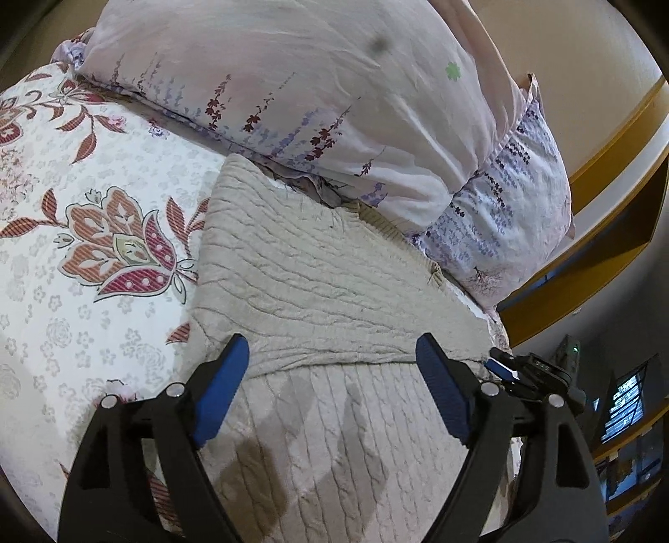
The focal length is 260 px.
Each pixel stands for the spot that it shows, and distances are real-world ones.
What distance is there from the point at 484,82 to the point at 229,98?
285mm

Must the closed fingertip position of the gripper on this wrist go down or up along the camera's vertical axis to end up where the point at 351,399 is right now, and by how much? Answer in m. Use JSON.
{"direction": "down", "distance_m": 0.045}

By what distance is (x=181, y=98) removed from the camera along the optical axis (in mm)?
152

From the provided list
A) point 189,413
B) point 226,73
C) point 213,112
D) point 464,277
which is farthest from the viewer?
point 464,277

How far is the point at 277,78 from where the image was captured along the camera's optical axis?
15.6 centimetres

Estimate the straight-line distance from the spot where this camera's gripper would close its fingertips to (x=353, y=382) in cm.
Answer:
5.0

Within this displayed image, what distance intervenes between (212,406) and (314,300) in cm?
11.1

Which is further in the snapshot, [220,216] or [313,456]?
[220,216]

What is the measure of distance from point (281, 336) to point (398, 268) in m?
0.205

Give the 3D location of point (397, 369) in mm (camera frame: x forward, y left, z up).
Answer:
(199, -54, -80)

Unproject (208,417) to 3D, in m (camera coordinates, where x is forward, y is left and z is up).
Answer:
(0.066, 0.040, -0.046)

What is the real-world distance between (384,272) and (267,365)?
182 millimetres

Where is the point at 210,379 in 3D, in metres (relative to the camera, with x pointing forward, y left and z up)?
(0.076, 0.043, -0.037)

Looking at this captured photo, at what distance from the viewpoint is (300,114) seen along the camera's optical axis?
18.5 centimetres

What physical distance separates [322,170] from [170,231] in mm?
165

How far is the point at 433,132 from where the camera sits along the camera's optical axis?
22.9 cm

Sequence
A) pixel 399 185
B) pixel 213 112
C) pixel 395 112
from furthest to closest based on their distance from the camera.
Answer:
pixel 399 185 → pixel 395 112 → pixel 213 112

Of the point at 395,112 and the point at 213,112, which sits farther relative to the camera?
the point at 395,112

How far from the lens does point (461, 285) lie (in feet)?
1.724

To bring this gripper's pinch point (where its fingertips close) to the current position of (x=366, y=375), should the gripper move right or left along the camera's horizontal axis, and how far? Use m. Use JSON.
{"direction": "right", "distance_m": 0.024}

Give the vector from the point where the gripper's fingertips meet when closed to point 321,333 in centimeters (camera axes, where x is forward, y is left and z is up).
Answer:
(3.3, 0.7, -0.4)

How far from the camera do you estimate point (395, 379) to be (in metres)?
0.190

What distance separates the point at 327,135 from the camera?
0.205 m

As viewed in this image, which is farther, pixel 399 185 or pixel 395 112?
pixel 399 185

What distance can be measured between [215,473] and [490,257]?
0.517 m

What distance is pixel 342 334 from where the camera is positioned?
17.6cm

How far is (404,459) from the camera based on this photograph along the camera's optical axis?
0.471 ft
